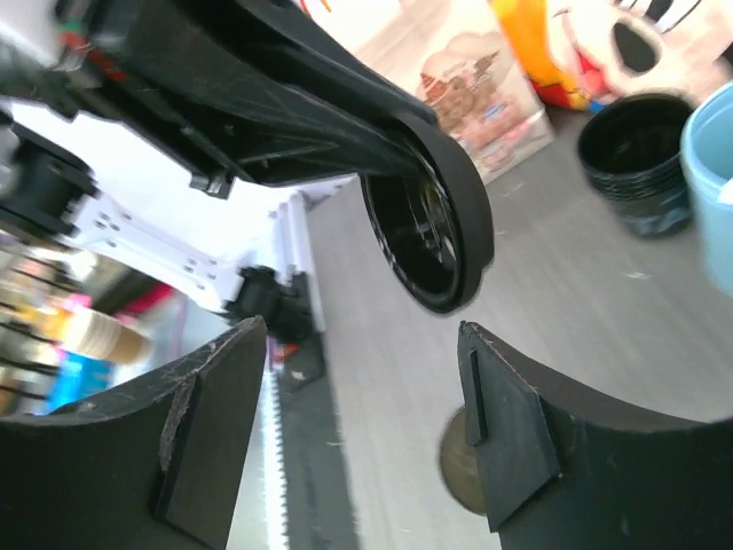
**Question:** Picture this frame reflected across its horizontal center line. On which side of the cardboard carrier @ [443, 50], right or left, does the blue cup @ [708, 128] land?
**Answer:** Right

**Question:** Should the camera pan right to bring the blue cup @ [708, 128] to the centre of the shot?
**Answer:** Yes

